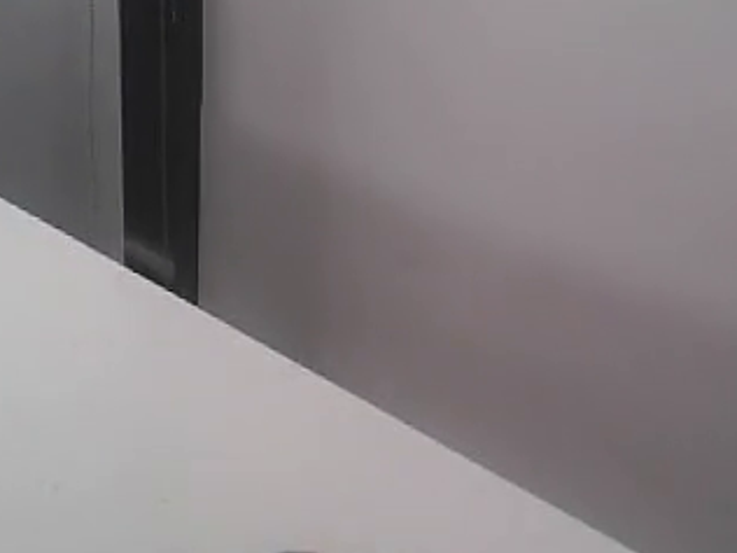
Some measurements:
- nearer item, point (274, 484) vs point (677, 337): point (274, 484)
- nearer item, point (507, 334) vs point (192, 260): point (507, 334)
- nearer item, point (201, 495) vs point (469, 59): point (201, 495)
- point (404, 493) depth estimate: 0.49 m
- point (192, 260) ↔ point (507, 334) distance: 0.46 m
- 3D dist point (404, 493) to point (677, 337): 0.51 m
